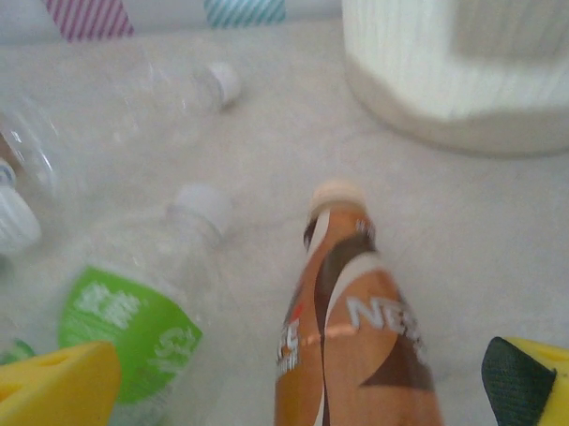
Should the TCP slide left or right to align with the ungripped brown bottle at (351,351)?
right
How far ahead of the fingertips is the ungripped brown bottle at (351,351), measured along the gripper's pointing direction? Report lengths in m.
0.021
